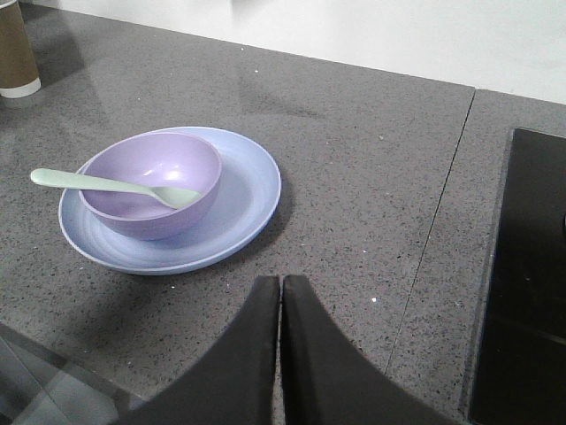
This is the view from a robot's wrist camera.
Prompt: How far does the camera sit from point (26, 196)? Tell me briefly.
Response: Around 477 millimeters.

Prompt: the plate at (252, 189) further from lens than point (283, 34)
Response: No

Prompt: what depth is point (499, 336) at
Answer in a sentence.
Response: I'd estimate 341 millimeters.

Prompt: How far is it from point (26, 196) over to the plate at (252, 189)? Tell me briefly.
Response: Close to 243 millimeters.

